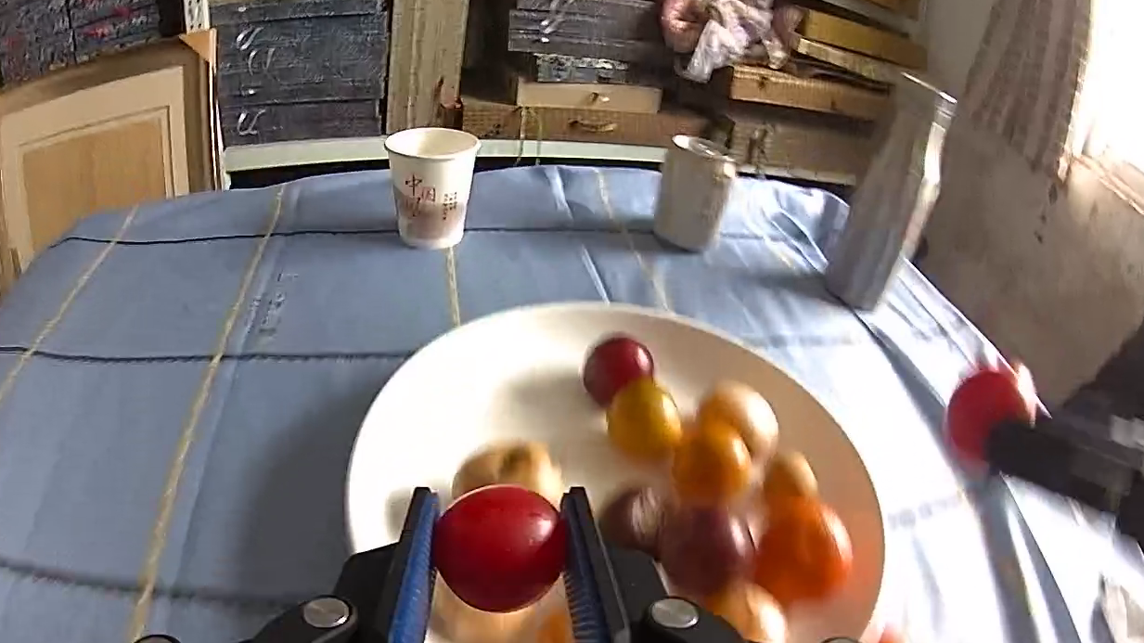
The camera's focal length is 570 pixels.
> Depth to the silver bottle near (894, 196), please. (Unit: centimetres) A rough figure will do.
37 centimetres
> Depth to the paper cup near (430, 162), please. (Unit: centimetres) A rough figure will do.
40 centimetres
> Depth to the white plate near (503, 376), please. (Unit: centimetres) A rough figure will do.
31 centimetres
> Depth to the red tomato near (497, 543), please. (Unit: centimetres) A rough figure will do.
10 centimetres
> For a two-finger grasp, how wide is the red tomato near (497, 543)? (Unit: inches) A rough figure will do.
1 inch
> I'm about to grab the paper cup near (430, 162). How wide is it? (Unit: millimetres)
59 millimetres
